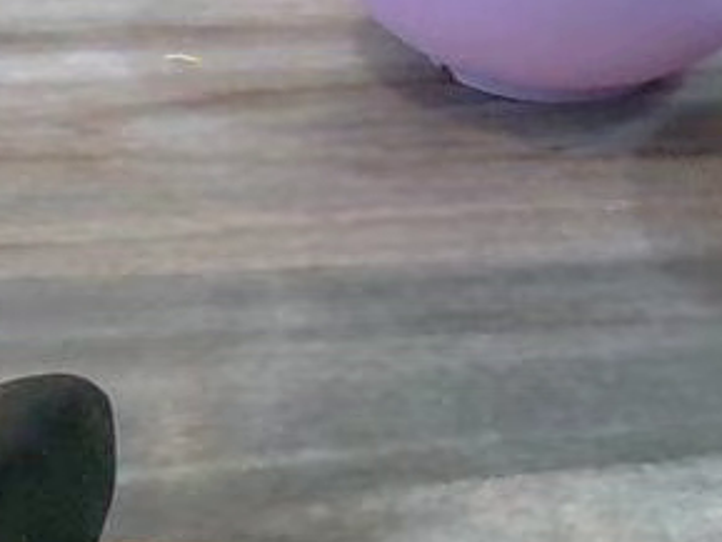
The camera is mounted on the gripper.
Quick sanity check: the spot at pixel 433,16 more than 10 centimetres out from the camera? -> yes
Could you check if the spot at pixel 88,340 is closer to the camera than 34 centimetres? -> yes
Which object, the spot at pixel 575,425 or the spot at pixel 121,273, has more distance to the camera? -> My answer is the spot at pixel 121,273.
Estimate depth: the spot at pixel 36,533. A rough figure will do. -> That's 8 centimetres.
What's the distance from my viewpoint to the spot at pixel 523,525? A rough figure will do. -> Maybe 15 centimetres.
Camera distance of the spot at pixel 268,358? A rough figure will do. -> About 18 centimetres.
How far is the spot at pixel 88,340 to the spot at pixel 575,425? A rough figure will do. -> Roughly 9 centimetres in a straight line.
